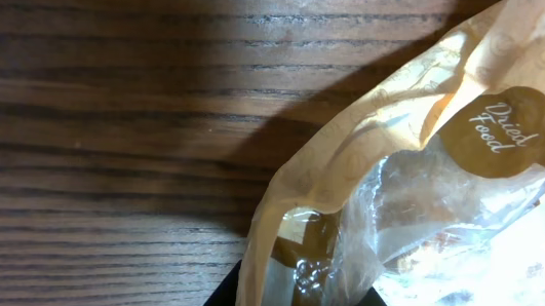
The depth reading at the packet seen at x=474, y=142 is 0.10 metres.
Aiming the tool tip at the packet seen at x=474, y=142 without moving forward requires 0.05 metres to the right and 0.03 metres up.
